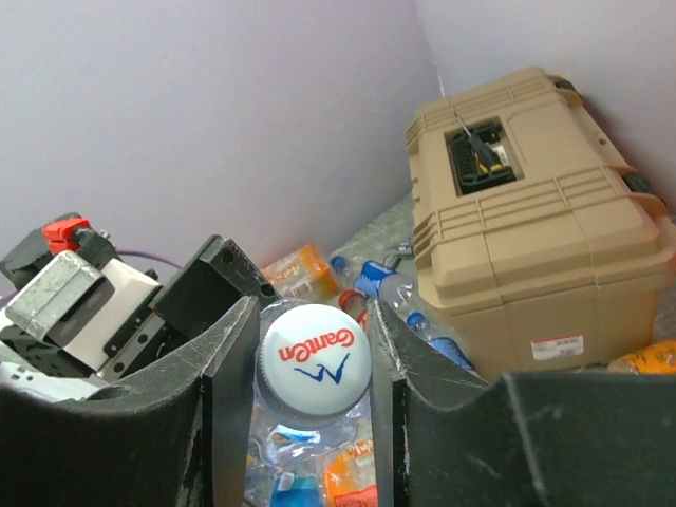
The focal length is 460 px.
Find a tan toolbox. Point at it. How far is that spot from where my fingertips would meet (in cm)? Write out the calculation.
Where the fingertips would meet: at (317, 309), depth ≈ 14.9 cm
Tan toolbox: at (549, 247), depth ≈ 43.7 cm
Forward = object depth - fingertip depth = 43.7 - 14.9 = 28.8 cm
Right of the fingertips ≈ 21.1 cm
Down from the fingertips ≈ -2.2 cm
Total distance = √(forward² + right² + down²) = √(28.8² + 21.1² + (-2.2)²) = 35.8 cm
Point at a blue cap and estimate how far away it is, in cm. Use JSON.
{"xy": [338, 261], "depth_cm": 86.7}
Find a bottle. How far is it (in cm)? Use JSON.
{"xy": [674, 356], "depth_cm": 46.1}
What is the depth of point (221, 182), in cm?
79.5
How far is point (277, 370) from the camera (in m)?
0.12
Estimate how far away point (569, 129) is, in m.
0.56
